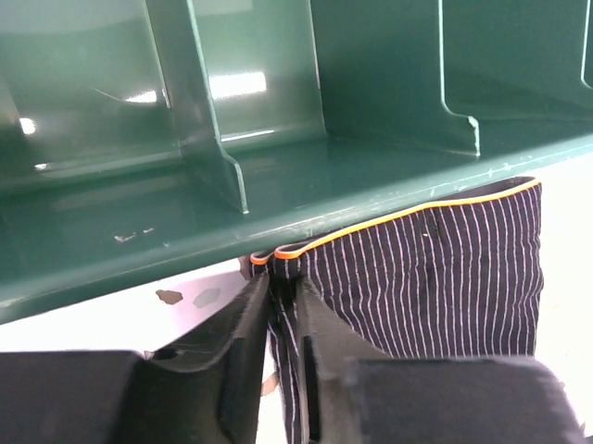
I'd like the distance from the camera to the point at (x=241, y=77). In centimeters, please. Digits only.
13.5
How far into the scene is the point at (x=411, y=214), counting from the camera? In centimeters, please. Digits only.
17.8
Which is further into the scene, the point at (x=228, y=199) or the point at (x=415, y=100)?
point at (x=415, y=100)
Along the viewing direction, how far away is the point at (x=434, y=21)? In centimeters, please. Digits only.
9.1
Tell me how far it is between the point at (x=434, y=21) and the point at (x=415, y=100). In centimeters, please. Digits only.
2.0
Does the gap between the lens and the point at (x=157, y=196) exceed 20cm? Write 1 for yes and 0 for no.
0
At what distance from the camera does the point at (x=369, y=159) appear? In centimeters, please. Digits only.
9.9
How far is the point at (x=411, y=214) located from the point at (x=228, y=199)? In centimeters, please. Digits only.
12.5
